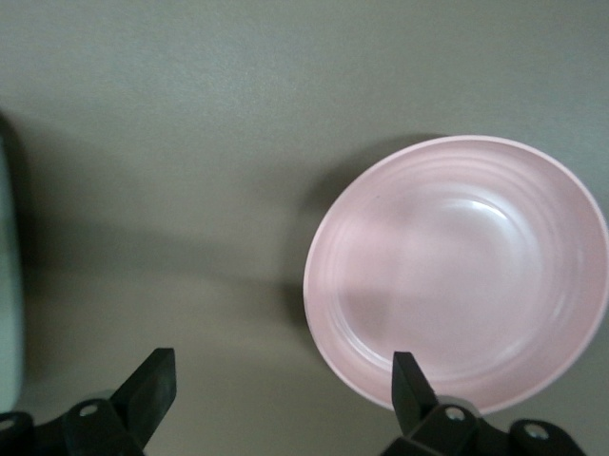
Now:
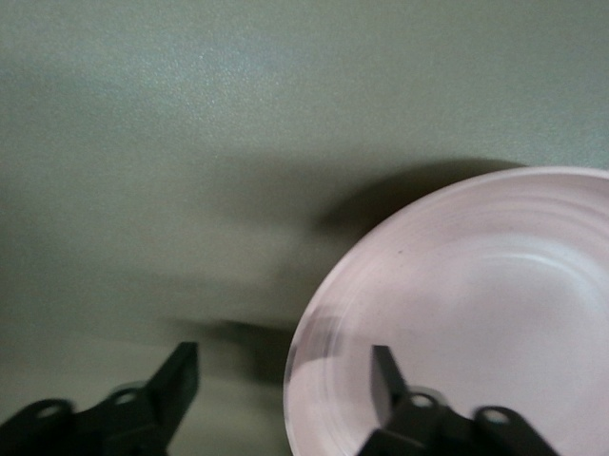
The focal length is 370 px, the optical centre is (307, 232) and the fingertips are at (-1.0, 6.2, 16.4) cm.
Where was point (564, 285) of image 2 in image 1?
[488, 218]
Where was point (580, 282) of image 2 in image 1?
[498, 215]
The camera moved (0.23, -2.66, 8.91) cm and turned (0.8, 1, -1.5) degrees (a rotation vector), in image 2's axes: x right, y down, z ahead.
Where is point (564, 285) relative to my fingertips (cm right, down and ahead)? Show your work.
Match in image 1: (488, 218)
Lens distortion: small
Without the rotation = (488, 218) rotated by (-0.8, -1, 1.5) degrees = (480, 228)
Disparity in x = 480 - 564 = -84 px
Pixels from centre = 480 - 307 = 173 px
Depth = (focal length * move right - pixels from centre * move ahead) / disparity = (370 * 0.23 - 173 * 8.91) / (-84) = (85.1 - 1541.43) / (-84) = -1456.33 / (-84) = 17.3 cm
Right of the camera ~ 12.2 cm
Down from the camera ~ 2.5 cm
Offset = (right, down, depth) - fingertips = (12.2, 2.5, 17.3) - (-1.0, 6.2, 16.4) = (13.2, -3.7, 0.9) cm
Between the fingers? no
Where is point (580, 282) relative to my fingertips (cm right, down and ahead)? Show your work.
Match in image 1: (498, 215)
Lens distortion: small
Without the rotation = (498, 215) rotated by (-0.8, -1, 1.5) degrees = (490, 225)
Disparity in x = 490 - 580 = -90 px
Pixels from centre = 490 - 307 = 183 px
Depth = (focal length * move right - pixels from centre * move ahead) / disparity = (370 * 0.23 - 183 * 8.91) / (-90) = (85.1 - 1630.53) / (-90) = -1545.43 / (-90) = 17.2 cm
Right of the camera ~ 12.9 cm
Down from the camera ~ 2.4 cm
Offset = (right, down, depth) - fingertips = (12.9, 2.4, 17.2) - (-1.0, 6.2, 16.4) = (13.9, -3.8, 0.8) cm
Between the fingers? no
